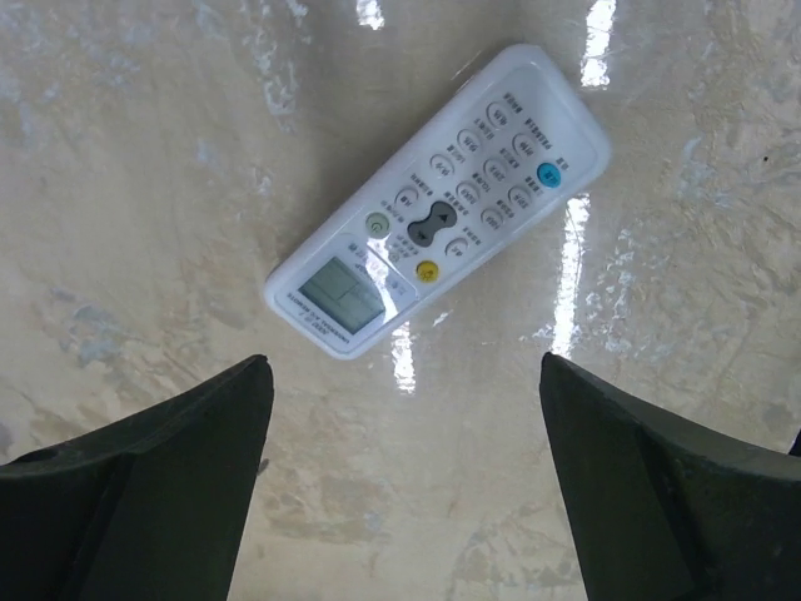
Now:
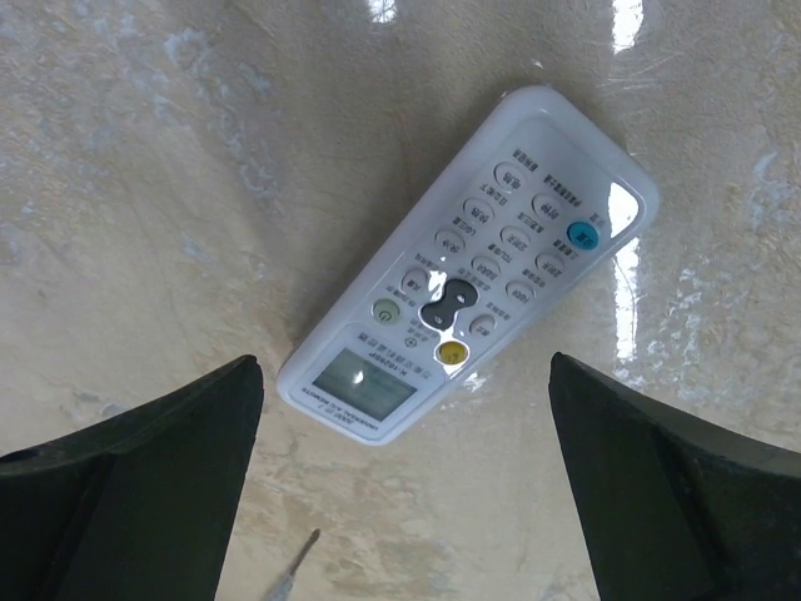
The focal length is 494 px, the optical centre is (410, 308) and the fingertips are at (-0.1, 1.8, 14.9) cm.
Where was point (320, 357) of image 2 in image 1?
[310, 263]
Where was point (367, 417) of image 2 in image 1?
[341, 329]
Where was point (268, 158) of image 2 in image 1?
[292, 78]
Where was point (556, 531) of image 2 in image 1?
[487, 476]
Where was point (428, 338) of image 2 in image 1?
[409, 255]
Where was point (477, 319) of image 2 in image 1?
[453, 241]
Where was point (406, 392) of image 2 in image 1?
[380, 307]
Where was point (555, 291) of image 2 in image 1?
[520, 223]
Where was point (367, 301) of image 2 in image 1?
[362, 212]
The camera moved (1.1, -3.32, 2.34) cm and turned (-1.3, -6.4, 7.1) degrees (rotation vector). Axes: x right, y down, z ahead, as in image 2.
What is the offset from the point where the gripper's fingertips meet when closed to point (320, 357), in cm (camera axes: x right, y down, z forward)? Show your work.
Match in image 1: (310, 263)
Lens distortion: small
Corrected for the turn = (310, 263) rotated by (1.3, 6.4, -7.1) degrees = (361, 262)
Parallax in y = 262 − 357 = -95 px
Pixels from centre = 262 − 308 = -46 px
Depth = (focal length × move down − pixels from centre × move ahead) / parallax = (494 × (-3.32) − (-46) × 2.34) / (-95) = (-1640.08 − (-107.64)) / (-95) = -1532.44 / (-95) = 16.1 cm
Right of the camera = (x − centre x) × depth / focal length = (320 − 410) × 16.1 / 494 = -2.9 cm
Down from the camera = (y − centre y) × depth / focal length = (357 − 308) × 16.1 / 494 = 1.6 cm
From the fingertips = (right, down, depth) − fingertips = (-2.9, 1.6, 16.1) − (-0.1, 1.8, 14.9) = (-2.8, -0.2, 1.2) cm
If I closed now, would that point be between the fingertips? maybe
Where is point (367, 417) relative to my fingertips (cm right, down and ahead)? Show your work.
Match in image 1: (341, 329)
Lens distortion: small
Corrected for the turn = (341, 329) rotated by (1.3, 6.4, -7.1) degrees = (399, 323)
Parallax in y = 323 − 417 = -94 px
Pixels from centre = 323 − 308 = 15 px
Depth = (focal length × move down − pixels from centre × move ahead) / parallax = (494 × (-3.32) − 15 × 2.34) / (-94) = (-1640.08 − 35.1) / (-94) = -1675.18 / (-94) = 17.8 cm
Right of the camera = (x − centre x) × depth / focal length = (367 − 410) × 17.8 / 494 = -1.5 cm
Down from the camera = (y − centre y) × depth / focal length = (417 − 308) × 17.8 / 494 = 3.9 cm
From the fingertips = (right, down, depth) − fingertips = (-1.5, 3.9, 17.8) − (-0.1, 1.8, 14.9) = (-1.4, 2.1, 2.9) cm
If I closed now, would that point be between the fingertips? no
